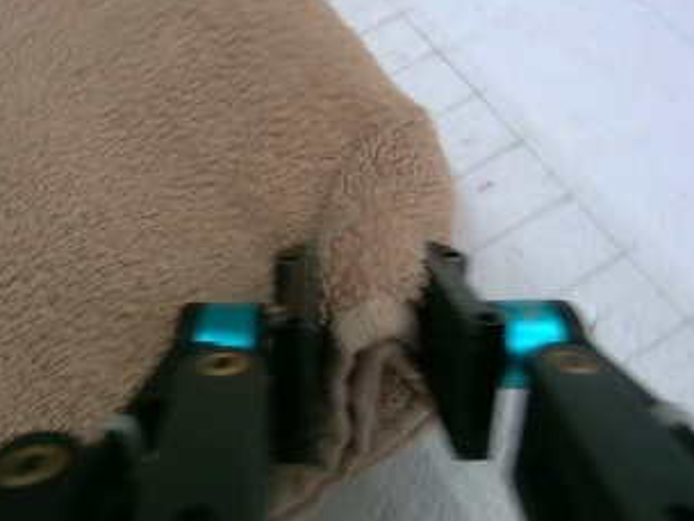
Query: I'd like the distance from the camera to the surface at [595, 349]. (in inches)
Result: ~2.9 inches.
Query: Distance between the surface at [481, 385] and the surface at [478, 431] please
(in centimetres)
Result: ~0.8 centimetres.
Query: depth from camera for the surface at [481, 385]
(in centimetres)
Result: ~7.6 centimetres.
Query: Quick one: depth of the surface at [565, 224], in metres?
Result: ~0.125 metres.
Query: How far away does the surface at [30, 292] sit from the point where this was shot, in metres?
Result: ~0.105 metres.
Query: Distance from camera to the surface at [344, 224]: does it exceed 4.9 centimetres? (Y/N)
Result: Y.
